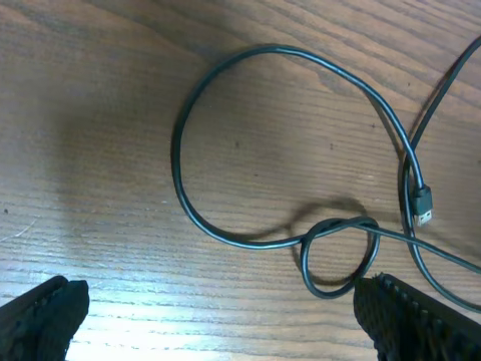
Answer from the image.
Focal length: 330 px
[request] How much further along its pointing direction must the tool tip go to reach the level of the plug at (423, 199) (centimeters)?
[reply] 12.9 cm.
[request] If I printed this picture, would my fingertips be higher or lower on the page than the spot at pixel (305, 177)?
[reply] Lower.
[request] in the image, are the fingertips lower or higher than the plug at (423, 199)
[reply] Lower.
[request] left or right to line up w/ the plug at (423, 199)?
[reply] Right.
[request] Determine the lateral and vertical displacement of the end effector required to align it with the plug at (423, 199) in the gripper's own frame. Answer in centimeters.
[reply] Right: 14.3 cm, down: 3.9 cm.
